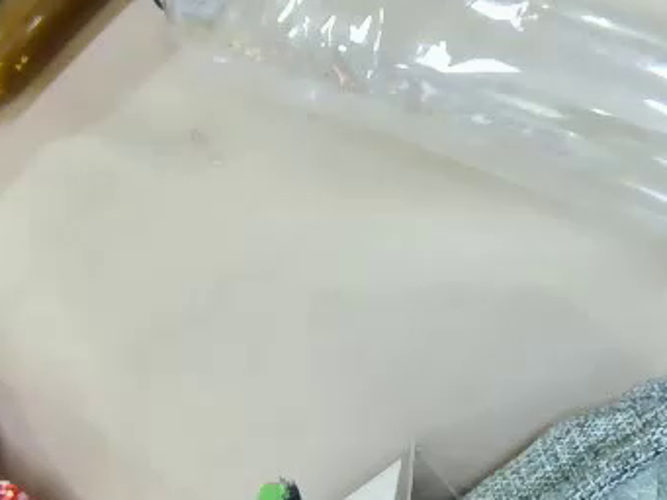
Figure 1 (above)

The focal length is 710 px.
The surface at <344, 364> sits 10.0 inches from the camera.
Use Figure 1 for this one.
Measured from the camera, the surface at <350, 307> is 10.1 inches away.
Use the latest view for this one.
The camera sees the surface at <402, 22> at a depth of 8.2 inches.
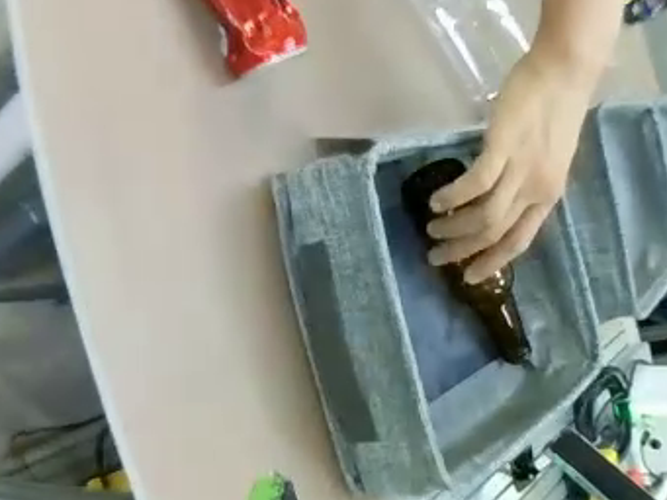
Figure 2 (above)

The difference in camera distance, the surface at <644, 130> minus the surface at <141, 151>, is 18.0 inches.
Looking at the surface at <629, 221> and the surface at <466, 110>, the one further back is the surface at <629, 221>.
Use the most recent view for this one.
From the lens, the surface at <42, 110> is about 14.0 inches away.
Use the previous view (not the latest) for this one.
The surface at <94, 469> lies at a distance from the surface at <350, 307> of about 5.2 inches.
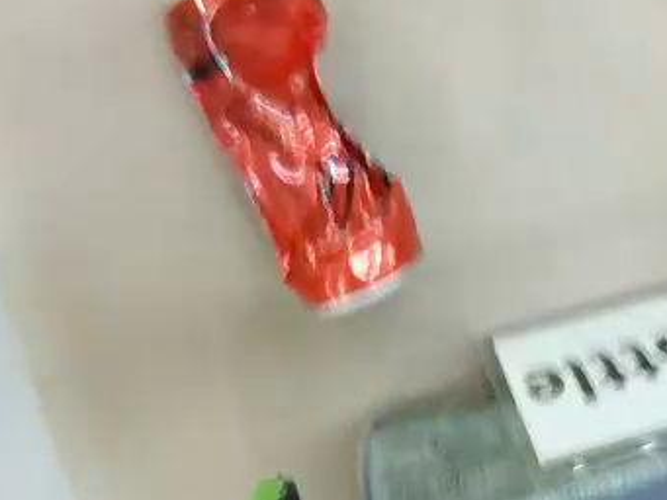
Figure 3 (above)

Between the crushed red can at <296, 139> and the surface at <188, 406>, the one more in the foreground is the crushed red can at <296, 139>.
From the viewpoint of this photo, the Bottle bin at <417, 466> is 10.5 inches away.
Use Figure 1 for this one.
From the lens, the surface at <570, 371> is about 9.0 inches away.
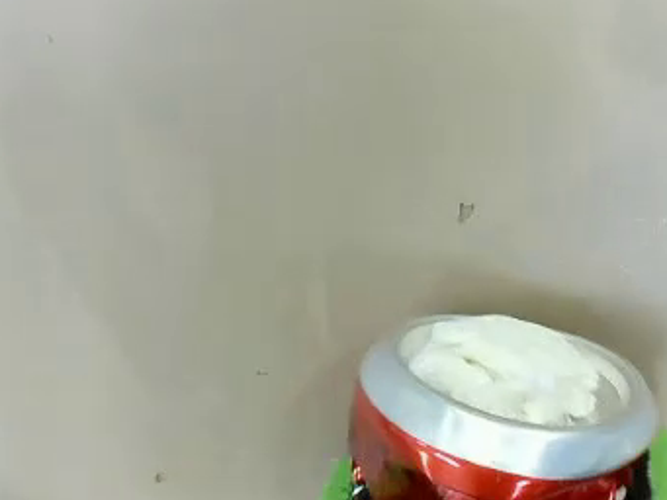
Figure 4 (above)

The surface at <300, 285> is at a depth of 5.5 inches.
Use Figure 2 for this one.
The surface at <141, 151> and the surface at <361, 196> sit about 5.1 inches from each other.
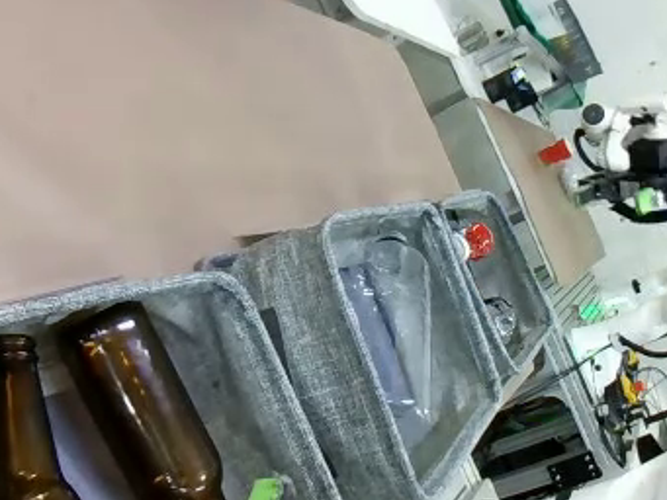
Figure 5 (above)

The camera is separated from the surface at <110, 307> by 13.8 inches.
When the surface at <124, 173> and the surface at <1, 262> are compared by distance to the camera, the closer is the surface at <1, 262>.
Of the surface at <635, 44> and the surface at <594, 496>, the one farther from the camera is the surface at <635, 44>.
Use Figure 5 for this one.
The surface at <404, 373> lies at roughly 28.1 inches from the camera.
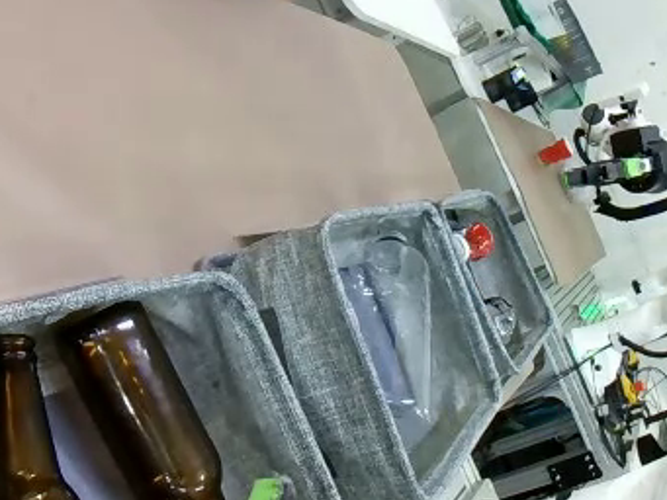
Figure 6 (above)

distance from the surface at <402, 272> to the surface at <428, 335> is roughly 2.8 inches
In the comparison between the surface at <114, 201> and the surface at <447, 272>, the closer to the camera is the surface at <114, 201>.
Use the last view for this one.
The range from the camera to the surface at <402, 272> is 28.8 inches.
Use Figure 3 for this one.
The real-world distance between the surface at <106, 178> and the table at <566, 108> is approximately 7.6 inches.
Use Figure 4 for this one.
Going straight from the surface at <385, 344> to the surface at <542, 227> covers 1.5 inches.
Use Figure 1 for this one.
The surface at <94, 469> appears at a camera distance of 11.0 inches.
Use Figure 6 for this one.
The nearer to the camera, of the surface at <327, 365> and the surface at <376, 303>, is the surface at <327, 365>.
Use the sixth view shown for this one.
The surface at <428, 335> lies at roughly 28.6 inches from the camera.
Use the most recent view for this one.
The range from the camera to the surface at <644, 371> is 98.5 inches.
